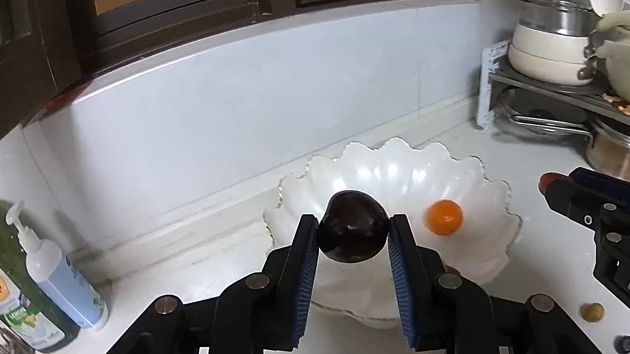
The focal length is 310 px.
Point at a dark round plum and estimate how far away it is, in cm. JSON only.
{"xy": [355, 225], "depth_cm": 11.1}
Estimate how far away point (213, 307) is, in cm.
6.7
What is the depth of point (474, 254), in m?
0.317
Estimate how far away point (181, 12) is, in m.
0.393
